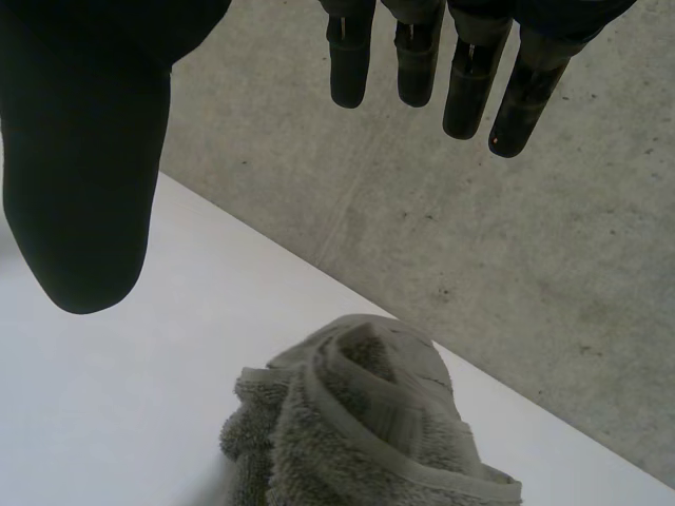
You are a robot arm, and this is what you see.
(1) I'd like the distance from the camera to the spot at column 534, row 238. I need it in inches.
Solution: Approximately 23.0 in.
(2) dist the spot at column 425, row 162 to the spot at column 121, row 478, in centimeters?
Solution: Approximately 54.0 cm.
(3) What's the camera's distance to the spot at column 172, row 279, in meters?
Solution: Approximately 0.479 m.
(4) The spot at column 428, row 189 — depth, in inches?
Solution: Approximately 25.0 in.
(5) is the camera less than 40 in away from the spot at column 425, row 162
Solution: Yes.
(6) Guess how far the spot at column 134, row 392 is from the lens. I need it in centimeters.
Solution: Approximately 30.9 cm.
